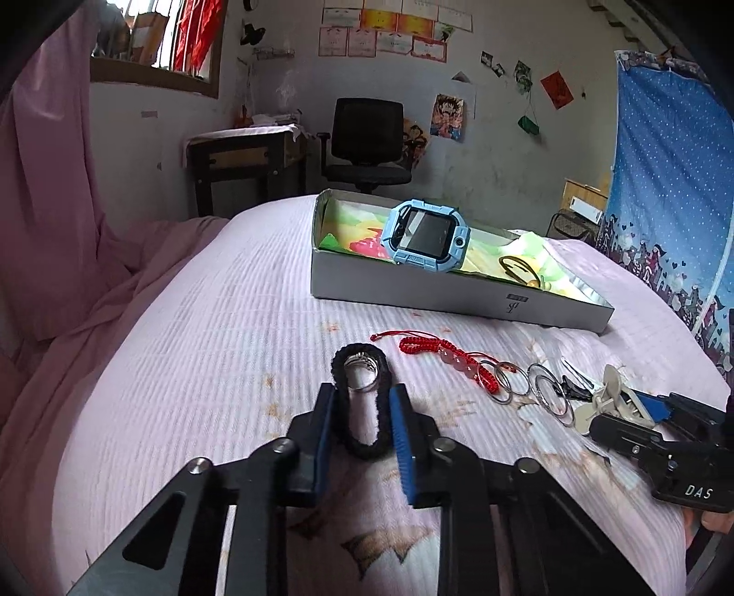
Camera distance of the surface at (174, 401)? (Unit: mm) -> ~117 mm
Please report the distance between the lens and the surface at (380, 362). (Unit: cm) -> ~14.5 cm
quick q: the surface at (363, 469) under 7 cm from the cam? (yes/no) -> No
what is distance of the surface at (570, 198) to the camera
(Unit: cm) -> ~135.6 cm
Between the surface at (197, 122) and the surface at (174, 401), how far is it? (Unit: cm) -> ~122.4 cm
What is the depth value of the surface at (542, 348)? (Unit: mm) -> ~201 mm
